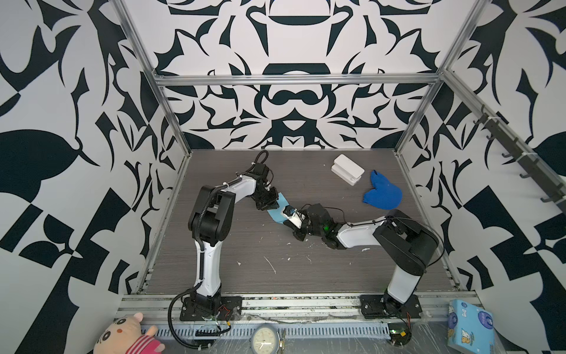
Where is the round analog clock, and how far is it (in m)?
(263, 339), 0.663 m
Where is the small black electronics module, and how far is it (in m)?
(400, 334), 0.717 m
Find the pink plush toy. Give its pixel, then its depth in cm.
(127, 334), 64.5 cm
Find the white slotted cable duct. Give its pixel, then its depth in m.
(209, 331), 0.742 m
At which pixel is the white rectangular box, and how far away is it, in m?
(348, 170), 1.071 m
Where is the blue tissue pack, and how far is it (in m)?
(470, 328), 0.675 m
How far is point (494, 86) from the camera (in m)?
0.72
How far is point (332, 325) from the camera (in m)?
0.73
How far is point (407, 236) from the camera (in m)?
0.53
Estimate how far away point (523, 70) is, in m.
0.64
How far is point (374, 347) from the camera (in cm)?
69.0
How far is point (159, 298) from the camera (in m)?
0.79
